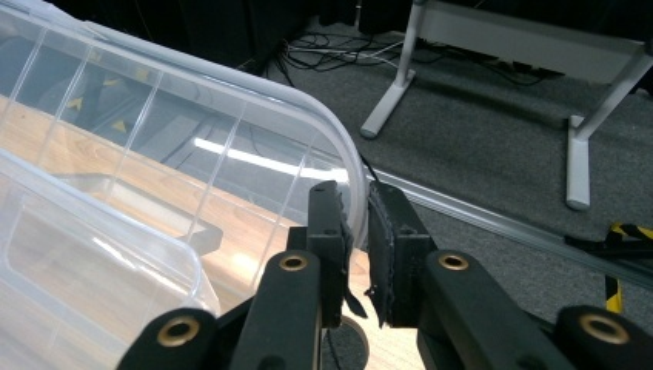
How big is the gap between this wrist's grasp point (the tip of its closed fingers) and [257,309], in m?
0.061

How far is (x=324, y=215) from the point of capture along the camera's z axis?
0.088 meters

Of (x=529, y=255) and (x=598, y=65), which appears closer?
(x=529, y=255)

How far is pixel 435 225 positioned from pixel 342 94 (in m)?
0.726

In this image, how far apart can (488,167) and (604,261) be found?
0.453 metres

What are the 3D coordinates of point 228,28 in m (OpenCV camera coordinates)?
(-0.382, -0.615, 1.311)

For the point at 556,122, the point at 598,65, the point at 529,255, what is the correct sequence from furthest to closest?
the point at 556,122 → the point at 598,65 → the point at 529,255

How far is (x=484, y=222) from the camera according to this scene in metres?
1.106

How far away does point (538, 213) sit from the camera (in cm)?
113.4

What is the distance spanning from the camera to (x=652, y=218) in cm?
113.0

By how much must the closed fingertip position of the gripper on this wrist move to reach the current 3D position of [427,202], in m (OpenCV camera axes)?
(0.341, 0.055, 1.041)

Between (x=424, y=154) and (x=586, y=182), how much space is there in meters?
0.560

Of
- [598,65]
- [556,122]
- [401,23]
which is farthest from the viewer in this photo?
[401,23]

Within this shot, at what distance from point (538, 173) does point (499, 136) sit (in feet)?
0.694

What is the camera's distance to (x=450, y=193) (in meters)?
1.181

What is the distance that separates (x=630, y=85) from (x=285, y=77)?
129.5 centimetres

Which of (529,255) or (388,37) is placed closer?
(529,255)

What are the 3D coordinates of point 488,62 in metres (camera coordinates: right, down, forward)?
(0.815, -0.612, 1.663)

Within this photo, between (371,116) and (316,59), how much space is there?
50.9cm

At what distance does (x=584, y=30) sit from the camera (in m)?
1.154

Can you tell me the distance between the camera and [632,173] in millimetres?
1247

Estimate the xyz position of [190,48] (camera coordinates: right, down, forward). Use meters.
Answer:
(-0.542, -0.545, 1.332)

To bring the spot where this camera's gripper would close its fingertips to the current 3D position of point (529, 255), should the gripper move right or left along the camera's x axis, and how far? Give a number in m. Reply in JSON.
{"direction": "right", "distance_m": 0.623}

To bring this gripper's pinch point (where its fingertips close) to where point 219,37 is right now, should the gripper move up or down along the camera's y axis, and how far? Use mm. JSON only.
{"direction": "up", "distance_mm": 595}

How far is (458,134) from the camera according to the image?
136.0 cm

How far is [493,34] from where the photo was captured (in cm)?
122.3
